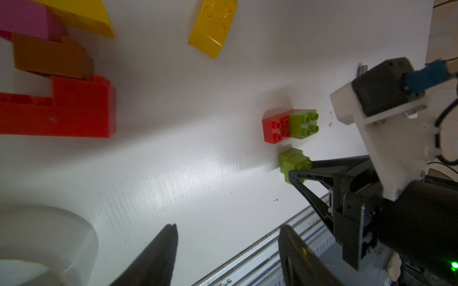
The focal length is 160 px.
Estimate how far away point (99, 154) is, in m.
0.148
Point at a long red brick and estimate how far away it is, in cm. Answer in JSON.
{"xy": [74, 111], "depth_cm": 11.2}
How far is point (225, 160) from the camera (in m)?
0.208
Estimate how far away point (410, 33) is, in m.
0.363
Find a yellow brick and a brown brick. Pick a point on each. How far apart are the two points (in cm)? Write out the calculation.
Yellow brick: pixel (212, 26), depth ≈ 15.5 cm
Brown brick: pixel (49, 56), depth ≈ 10.3 cm
Gap in the image plane ≈ 11.4 cm
Depth gap = 15.5 − 10.3 = 5.2 cm
Distance = √(gap in the image plane² + depth gap²) = √(11.4² + 5.2²) = 12.5 cm
